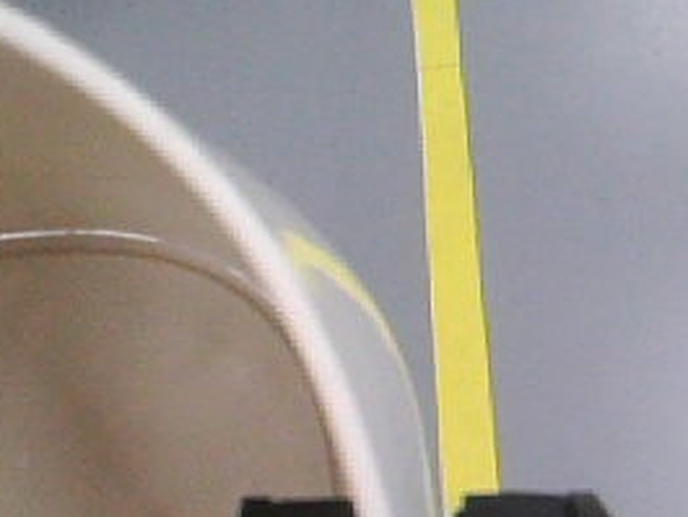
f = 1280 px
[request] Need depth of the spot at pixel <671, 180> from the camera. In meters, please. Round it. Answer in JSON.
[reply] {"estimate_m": 1.38}
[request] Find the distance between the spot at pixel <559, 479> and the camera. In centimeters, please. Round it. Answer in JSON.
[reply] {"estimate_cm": 119}
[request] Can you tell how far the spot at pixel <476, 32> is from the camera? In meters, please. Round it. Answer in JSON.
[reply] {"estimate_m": 1.56}
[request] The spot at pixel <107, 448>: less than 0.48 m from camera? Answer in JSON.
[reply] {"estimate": true}
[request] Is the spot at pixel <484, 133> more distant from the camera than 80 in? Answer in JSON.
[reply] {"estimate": false}
